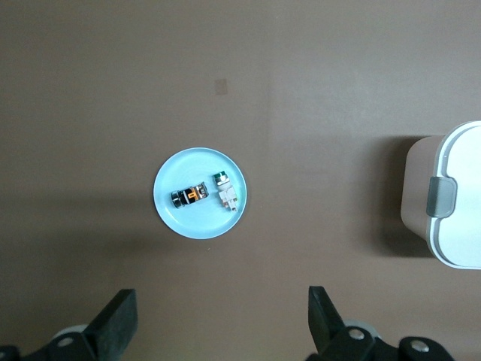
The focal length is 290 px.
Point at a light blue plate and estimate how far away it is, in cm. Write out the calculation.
Location: (197, 222)
Opposite edges: (153, 193), (246, 193)
Span in pixels = 246 - 153 = 93 px
Real span ≈ 18.6 cm
Distance = focal length * real span / span in pixels = 290 * 18.6 / 93 = 58.0 cm
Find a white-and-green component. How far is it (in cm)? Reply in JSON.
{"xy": [225, 197], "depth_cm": 56.1}
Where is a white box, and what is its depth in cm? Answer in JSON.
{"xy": [461, 197], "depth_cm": 45.1}
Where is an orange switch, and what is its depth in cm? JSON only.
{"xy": [189, 195], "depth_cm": 55.8}
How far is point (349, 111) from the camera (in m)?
0.578
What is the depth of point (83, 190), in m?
0.587
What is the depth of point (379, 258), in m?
0.622
